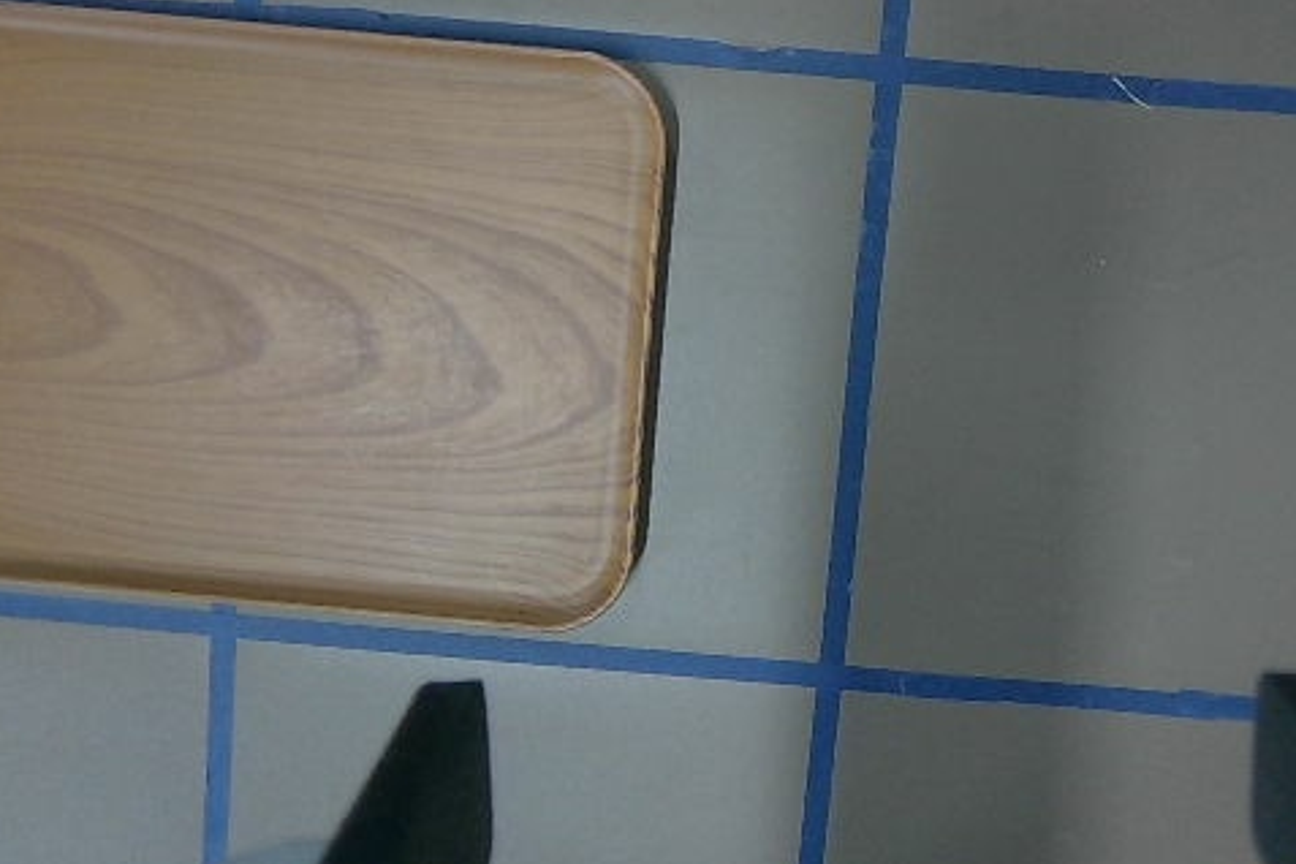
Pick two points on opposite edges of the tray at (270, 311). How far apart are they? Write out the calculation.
True span ~ 22.7 cm
Edge pixels: (239, 602), (289, 28)
Span in pixels = sqrt((289 - 239)**2 + (602 - 28)**2) = 576 px
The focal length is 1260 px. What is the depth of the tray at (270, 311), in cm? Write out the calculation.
Distance from the camera = focal length * true span / span in pixels = 1260 * 22.7 / 576 = 49.7 cm
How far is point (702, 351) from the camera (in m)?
0.488
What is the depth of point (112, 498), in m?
0.496
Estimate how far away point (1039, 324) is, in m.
0.486
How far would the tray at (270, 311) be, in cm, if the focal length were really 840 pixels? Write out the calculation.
Distance from the camera = focal length * true span / span in pixels = 840 * 22.7 / 576 = 33.1 cm
